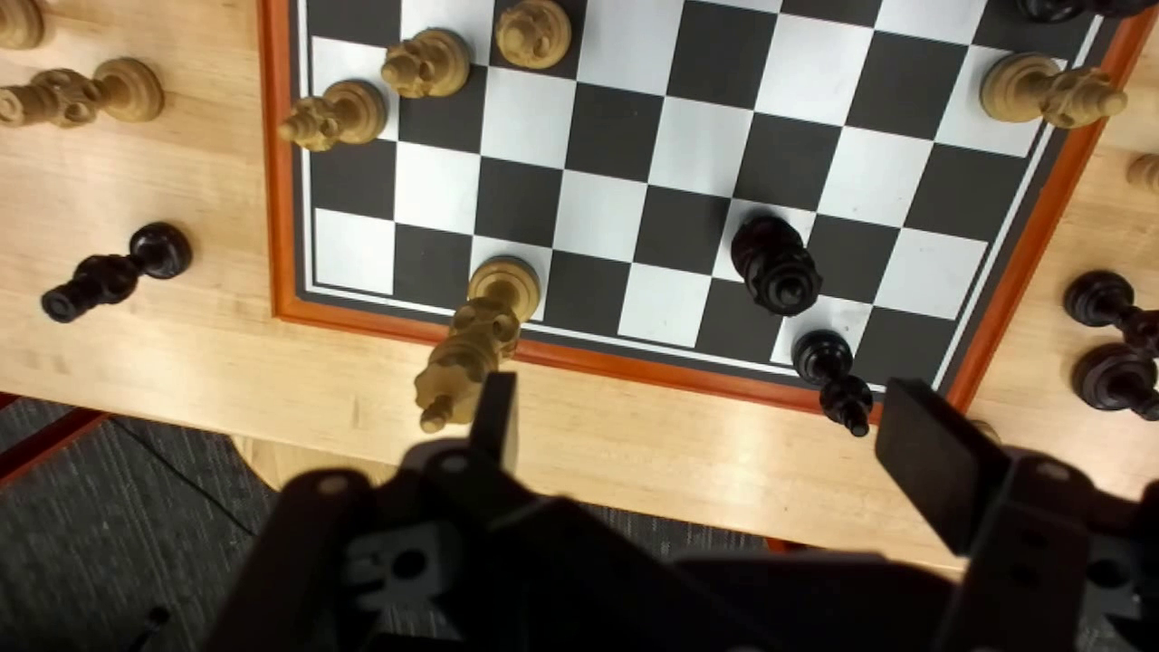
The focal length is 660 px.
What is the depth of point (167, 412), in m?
0.42
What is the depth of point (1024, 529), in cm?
9.2
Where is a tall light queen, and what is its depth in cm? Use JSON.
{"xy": [481, 344], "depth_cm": 26.2}
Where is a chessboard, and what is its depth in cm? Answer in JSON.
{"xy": [597, 213], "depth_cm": 32.1}
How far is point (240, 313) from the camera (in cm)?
38.4
